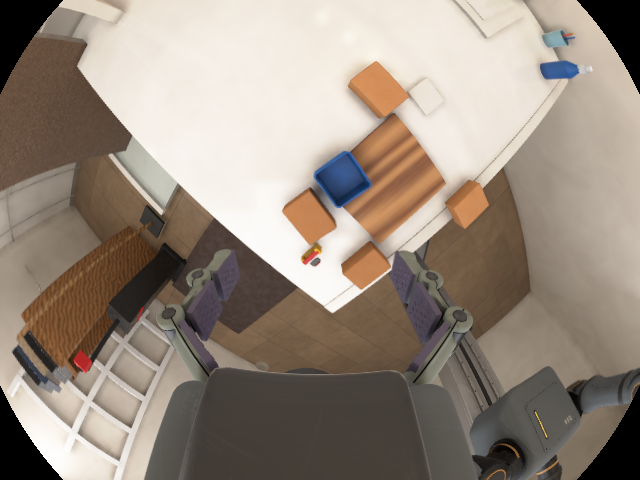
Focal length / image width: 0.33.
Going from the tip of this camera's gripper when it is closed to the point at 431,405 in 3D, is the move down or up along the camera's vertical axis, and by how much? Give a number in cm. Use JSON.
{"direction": "down", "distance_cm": 2.3}

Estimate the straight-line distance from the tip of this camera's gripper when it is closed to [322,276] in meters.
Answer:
0.452

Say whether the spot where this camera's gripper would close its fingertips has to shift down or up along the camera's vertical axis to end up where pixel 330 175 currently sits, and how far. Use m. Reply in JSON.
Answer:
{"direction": "up", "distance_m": 0.158}

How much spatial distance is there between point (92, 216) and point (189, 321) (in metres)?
2.782

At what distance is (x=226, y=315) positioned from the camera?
1827 millimetres

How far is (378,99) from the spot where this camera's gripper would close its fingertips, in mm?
381

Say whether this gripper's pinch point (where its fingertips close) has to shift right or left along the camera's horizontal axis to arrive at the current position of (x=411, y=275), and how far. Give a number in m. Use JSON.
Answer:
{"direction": "right", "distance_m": 0.055}

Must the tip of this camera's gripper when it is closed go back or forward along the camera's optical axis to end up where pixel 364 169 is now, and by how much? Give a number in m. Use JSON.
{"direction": "forward", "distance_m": 0.308}

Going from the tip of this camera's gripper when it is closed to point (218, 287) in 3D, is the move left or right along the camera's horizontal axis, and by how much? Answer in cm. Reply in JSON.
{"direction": "left", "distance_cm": 5.6}

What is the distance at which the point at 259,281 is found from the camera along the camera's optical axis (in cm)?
164.3

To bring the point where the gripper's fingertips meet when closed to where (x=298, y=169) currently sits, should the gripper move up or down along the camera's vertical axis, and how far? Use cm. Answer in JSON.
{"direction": "up", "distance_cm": 17.5}

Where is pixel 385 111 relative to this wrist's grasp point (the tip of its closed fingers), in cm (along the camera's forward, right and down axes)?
(21.8, 13.5, -27.4)

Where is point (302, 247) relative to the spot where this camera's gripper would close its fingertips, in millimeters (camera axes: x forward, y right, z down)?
(404, -42, 3)

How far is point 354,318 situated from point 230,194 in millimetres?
1705

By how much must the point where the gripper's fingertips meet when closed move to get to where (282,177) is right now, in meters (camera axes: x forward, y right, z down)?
(0.326, -0.082, -0.159)

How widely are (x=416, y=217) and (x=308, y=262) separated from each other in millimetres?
302

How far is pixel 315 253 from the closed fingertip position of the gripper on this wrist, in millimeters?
377

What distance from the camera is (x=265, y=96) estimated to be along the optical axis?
1.254ft

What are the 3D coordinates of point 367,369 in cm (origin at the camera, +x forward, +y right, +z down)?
(230.0, 60.4, 164.6)

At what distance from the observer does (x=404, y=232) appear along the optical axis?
1.730 feet
